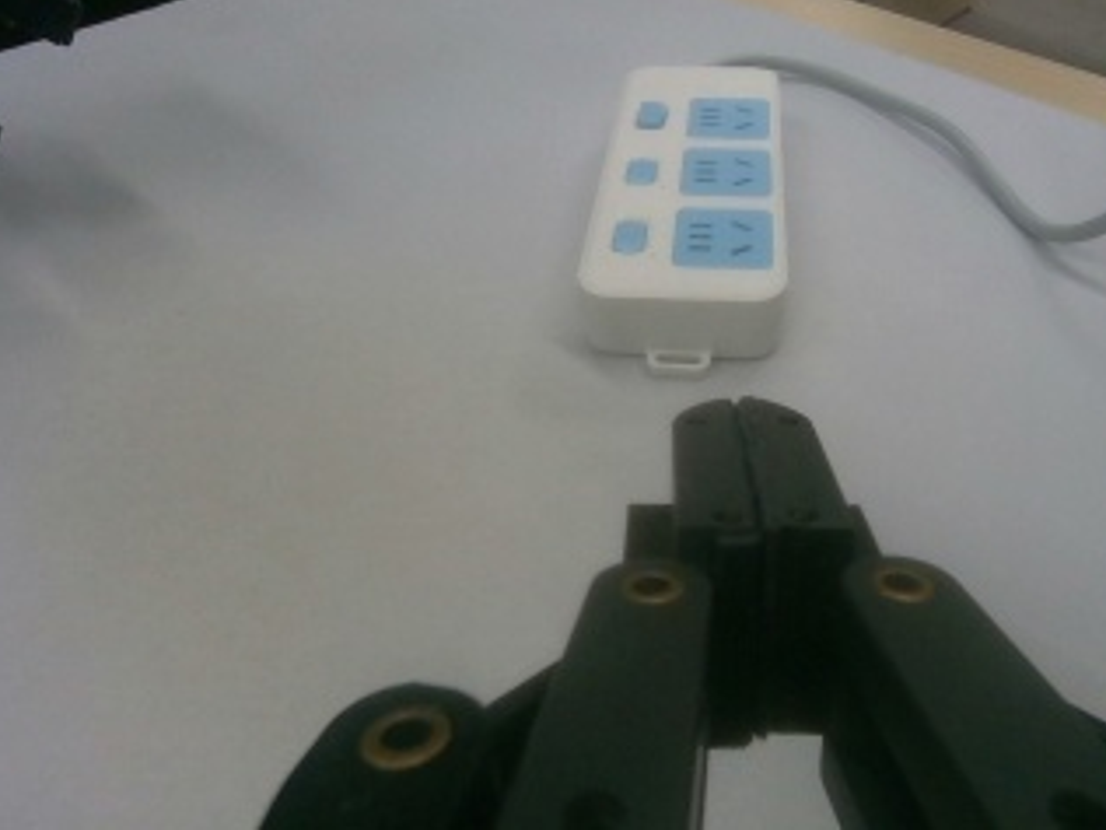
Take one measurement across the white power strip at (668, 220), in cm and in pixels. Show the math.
Real size ≈ 6.9 cm
Endpoints: (593, 220), (782, 220)
Size in pixels = 782 − 593 = 189 px
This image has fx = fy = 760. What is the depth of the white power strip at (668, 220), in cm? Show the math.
Depth = focal length × real size / size in pixels = 760 × 6.9 / 189 = 27.7 cm
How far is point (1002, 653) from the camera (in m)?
0.062
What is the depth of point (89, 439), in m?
0.251
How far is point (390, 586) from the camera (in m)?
0.215
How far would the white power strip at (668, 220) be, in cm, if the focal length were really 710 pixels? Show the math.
Depth = focal length × real size / size in pixels = 710 × 6.9 / 189 = 25.9 cm
